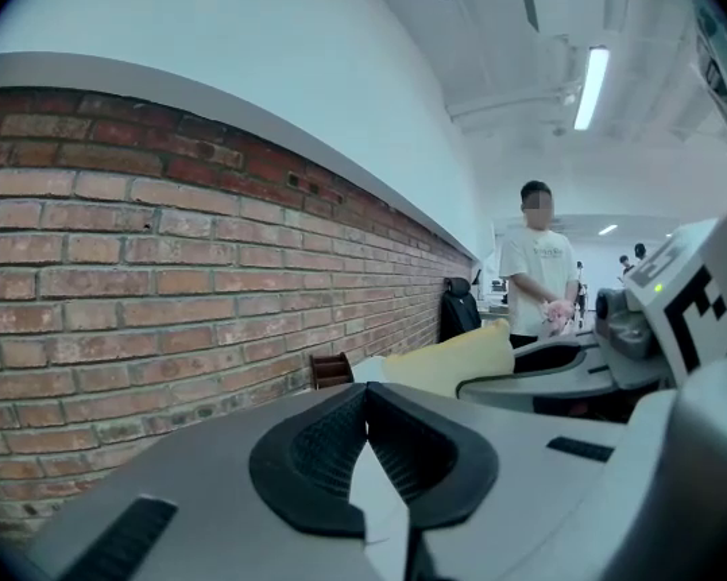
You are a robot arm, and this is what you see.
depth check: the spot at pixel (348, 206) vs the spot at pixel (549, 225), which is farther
the spot at pixel (549, 225)
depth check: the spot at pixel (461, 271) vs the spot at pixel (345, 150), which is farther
the spot at pixel (461, 271)
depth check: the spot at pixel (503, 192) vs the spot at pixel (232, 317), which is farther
the spot at pixel (503, 192)
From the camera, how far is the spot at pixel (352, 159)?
20.0 inches
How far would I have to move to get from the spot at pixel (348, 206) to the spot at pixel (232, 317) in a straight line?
20.7 inches
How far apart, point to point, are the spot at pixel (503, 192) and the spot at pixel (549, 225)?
99.0 inches
